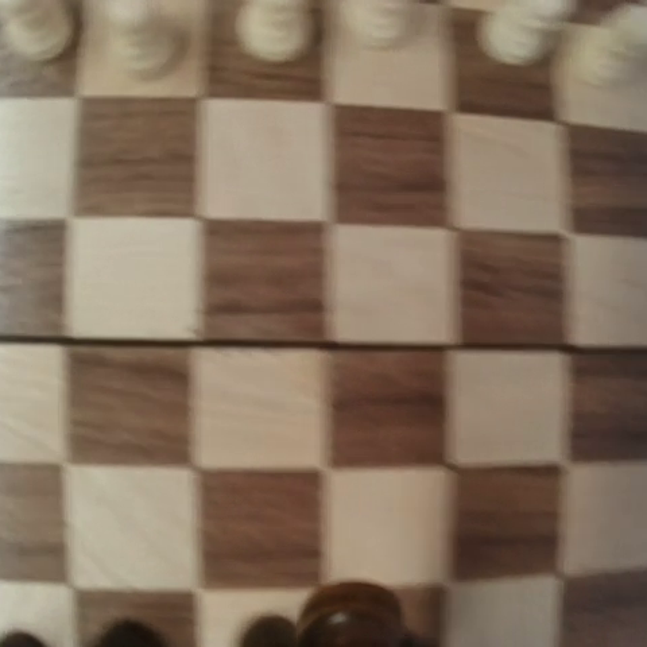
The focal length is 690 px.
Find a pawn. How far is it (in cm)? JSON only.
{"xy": [274, 27], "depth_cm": 15.9}
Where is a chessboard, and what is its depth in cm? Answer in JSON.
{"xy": [276, 329], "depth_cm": 16.1}
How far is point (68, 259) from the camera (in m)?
0.15
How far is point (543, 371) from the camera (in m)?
0.17
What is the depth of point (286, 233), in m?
0.16
